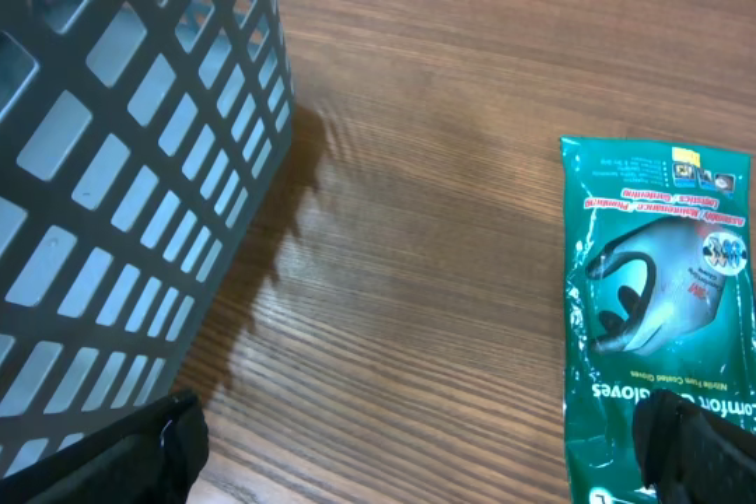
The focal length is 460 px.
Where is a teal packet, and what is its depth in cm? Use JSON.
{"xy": [660, 300], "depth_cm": 29.8}
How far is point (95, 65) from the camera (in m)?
0.141
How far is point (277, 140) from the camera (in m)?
0.305
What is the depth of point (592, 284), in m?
0.302
